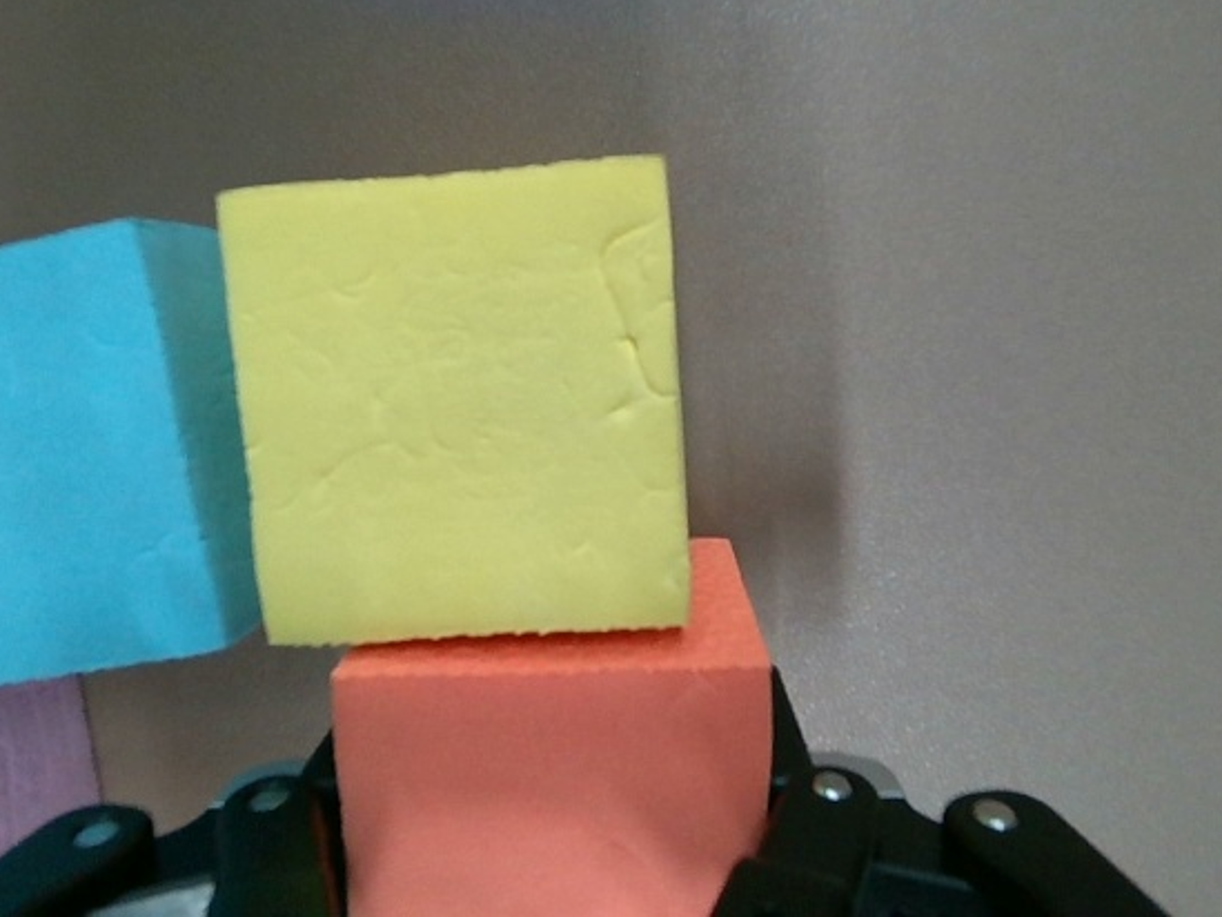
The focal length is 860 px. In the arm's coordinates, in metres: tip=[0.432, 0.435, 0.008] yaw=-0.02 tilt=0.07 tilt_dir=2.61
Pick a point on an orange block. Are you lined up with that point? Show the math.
Orange block: pixel (528, 773)
Where the gripper would land: (573, 699)
Gap right in the image: about 0.000 m
Gap up in the image: about 0.013 m (as if seen from straight overhead; perspective puts the point's pixel below the landing spot)
Image right, in the arm's axes = (cos(yaw), sin(yaw)) = (cos(-0.02), sin(-0.02)) = (1.000, -0.020)
Image up, in the arm's axes = (-sin(yaw), cos(yaw)) = (0.020, 1.000)
Move = gap right * image right + gap up * image up = 0.000 * (1.000, -0.020) + 0.013 * (0.020, 1.000) = (0.000, 0.013) m
Goal = tip + move = (0.432, 0.435) + (0.000, 0.013) = (0.432, 0.448) m
Length of the move = sqrt(0.000^2 + 0.013^2) = 0.013 m
Lined up (within 0.02 m)? 0.013 < 0.02, so yes
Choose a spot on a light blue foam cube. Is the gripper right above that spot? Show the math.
Light blue foam cube: pixel (79, 455)
Where the gripper would land: (573, 699)
Gap right in the image: about -0.060 m
Gap up in the image: about 0.055 m
Image right, in the arm's axes = (cos(yaw), sin(yaw)) = (cos(-0.02), sin(-0.02)) = (1.000, -0.020)
Image up, in the arm's axes = (-sin(yaw), cos(yaw)) = (0.020, 1.000)
Move = gap right * image right + gap up * image up = -0.060 * (1.000, -0.020) + 0.055 * (0.020, 1.000) = (-0.059, 0.056) m
Goal = tip + move = (0.432, 0.435) + (-0.059, 0.056) = (0.373, 0.491) m
Length of the move = sqrt((-0.059)^2 + 0.056^2) = 0.081 m
Lined up (within 0.02 m)? 0.081 >= 0.02, so no
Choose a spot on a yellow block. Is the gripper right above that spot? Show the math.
Yellow block: pixel (455, 339)
Where the gripper would land: (573, 699)
Gap right in the image: about -0.008 m
Gap up in the image: about 0.070 m
Image right, in the arm's axes = (cos(yaw), sin(yaw)) = (cos(-0.02), sin(-0.02)) = (1.000, -0.020)
Image up, in the arm's axes = (-sin(yaw), cos(yaw)) = (0.020, 1.000)
Move = gap right * image right + gap up * image up = -0.008 * (1.000, -0.020) + 0.070 * (0.020, 1.000) = (-0.007, 0.070) m
Goal = tip + move = (0.432, 0.435) + (-0.007, 0.070) = (0.425, 0.505) m
Length of the move = sqrt((-0.007)^2 + 0.070^2) = 0.070 m
Lined up (within 0.02 m)? 0.070 >= 0.02, so no
